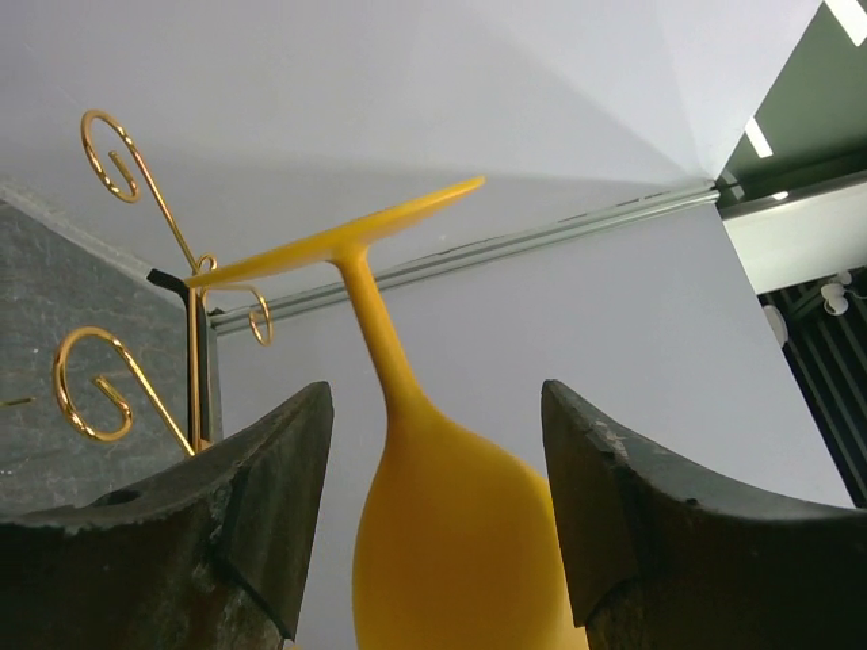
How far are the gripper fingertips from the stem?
about 26 mm
